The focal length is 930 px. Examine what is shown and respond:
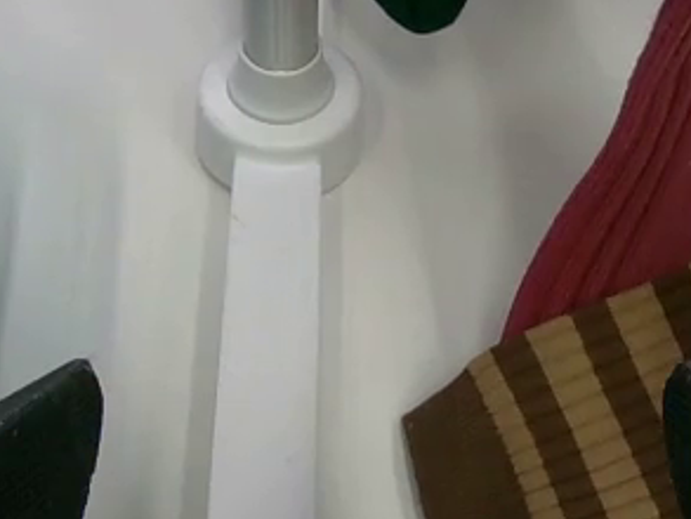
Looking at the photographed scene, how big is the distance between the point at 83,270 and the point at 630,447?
0.18 meters

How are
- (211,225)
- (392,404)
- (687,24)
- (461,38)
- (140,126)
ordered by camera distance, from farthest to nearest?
1. (461,38)
2. (140,126)
3. (211,225)
4. (392,404)
5. (687,24)

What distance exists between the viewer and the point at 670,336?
0.808 ft

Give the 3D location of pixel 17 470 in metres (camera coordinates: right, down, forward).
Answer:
(-0.041, 0.027, 0.119)

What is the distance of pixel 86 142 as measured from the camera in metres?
0.34

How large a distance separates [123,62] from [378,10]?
0.334 ft

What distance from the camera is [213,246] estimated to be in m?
0.31

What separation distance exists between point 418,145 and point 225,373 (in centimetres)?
12.0

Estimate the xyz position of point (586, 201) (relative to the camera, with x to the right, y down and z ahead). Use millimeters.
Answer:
(61, -15, 233)

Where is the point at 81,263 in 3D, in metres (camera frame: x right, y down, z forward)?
(-0.085, 0.001, 0.307)

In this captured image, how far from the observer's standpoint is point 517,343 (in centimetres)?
25.4

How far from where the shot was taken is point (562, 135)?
13.36 inches

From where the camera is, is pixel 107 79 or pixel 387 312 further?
pixel 107 79

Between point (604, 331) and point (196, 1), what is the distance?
21.9 cm

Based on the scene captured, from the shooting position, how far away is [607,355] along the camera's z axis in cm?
24.7

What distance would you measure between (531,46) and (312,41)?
11.3cm

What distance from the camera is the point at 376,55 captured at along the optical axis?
36.1 cm

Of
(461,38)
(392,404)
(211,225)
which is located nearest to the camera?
(392,404)

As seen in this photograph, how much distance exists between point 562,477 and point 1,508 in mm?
164

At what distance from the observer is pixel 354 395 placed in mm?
281

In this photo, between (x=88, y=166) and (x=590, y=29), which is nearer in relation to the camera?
(x=88, y=166)

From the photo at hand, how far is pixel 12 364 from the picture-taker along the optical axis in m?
0.29

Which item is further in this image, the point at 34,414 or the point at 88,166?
the point at 88,166
